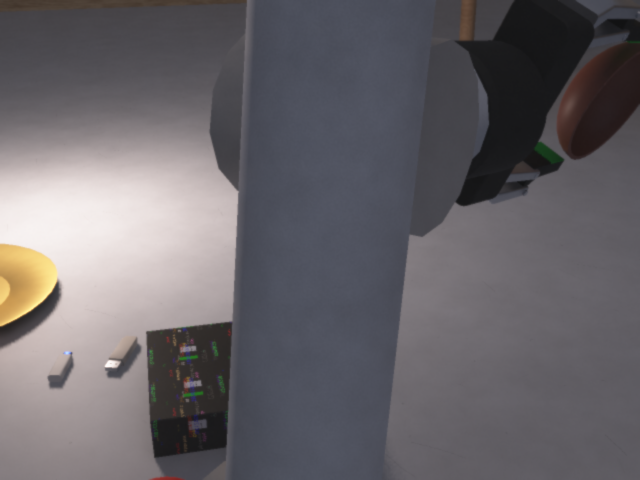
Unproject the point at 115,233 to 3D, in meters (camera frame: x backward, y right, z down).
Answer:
(-1.015, -0.257, -0.008)

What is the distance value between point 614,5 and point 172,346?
1.465 feet

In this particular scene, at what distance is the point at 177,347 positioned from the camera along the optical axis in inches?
27.64

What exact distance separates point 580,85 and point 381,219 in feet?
1.002

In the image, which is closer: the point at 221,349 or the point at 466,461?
the point at 466,461

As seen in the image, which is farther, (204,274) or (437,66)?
(204,274)

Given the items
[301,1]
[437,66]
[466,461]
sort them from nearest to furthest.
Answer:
[301,1] < [437,66] < [466,461]

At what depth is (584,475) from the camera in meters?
0.599

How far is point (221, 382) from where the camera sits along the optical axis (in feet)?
2.142

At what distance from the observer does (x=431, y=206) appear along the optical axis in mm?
362

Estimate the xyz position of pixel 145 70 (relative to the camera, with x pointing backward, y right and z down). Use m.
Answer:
(-1.872, -0.405, -0.393)

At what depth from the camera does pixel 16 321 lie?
0.816m

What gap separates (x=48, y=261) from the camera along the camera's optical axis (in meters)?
0.908

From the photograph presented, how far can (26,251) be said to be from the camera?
36.79 inches

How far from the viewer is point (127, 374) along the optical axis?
72.7 centimetres

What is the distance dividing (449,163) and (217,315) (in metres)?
0.497

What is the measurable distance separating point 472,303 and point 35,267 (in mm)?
481
